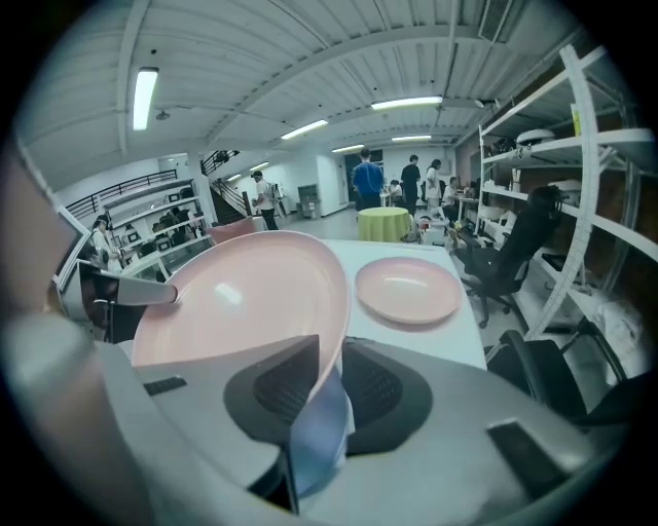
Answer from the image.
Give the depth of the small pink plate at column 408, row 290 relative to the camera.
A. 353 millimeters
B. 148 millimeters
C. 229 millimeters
A.

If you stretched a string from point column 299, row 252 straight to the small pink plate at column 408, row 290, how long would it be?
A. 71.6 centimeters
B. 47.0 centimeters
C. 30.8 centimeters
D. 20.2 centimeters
C.

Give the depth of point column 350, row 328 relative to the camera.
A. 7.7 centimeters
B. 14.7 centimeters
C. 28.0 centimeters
C.

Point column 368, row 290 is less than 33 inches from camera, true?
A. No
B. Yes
B.

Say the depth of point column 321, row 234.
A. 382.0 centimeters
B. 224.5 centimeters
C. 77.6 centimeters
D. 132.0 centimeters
A.

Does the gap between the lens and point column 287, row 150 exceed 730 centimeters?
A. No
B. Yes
A.

